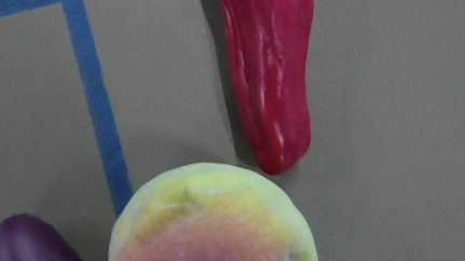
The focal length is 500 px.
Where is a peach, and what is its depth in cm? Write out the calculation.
Location: (215, 242)
Opposite edges: (114, 227), (316, 253)
Size in pixels = √((316 − 114)² + (253 − 227)²) = 204 px
Physical size ≈ 7.0 cm
Depth = focal length × physical size / size in pixels = 500 × 7.0 / 204 = 17.2 cm
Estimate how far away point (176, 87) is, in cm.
23.2
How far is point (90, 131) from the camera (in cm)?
22.5
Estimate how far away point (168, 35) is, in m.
0.24
